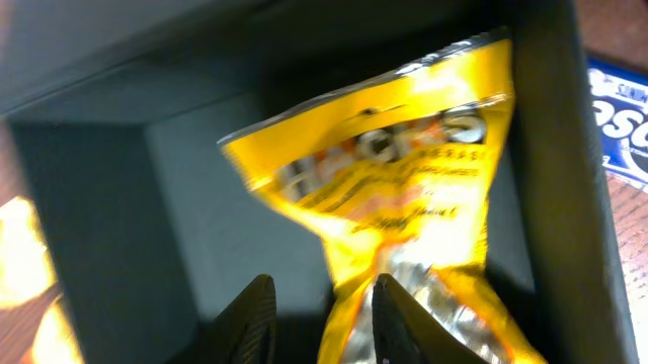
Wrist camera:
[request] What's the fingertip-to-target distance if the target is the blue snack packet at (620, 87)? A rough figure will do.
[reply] approx 5 inches
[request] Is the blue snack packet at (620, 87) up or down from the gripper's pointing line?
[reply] up
